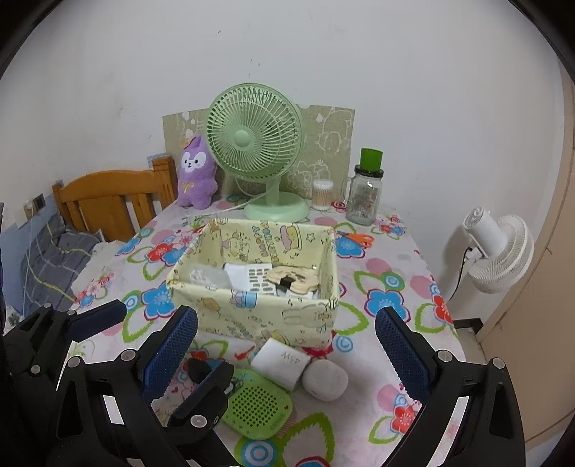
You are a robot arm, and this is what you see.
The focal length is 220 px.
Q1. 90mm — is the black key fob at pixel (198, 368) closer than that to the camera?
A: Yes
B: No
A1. B

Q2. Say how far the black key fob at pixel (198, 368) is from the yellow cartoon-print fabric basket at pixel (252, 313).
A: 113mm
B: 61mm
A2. A

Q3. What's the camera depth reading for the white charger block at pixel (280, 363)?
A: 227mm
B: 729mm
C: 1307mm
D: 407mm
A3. A

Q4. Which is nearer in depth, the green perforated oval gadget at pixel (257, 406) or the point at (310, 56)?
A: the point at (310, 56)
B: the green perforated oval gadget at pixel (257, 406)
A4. B

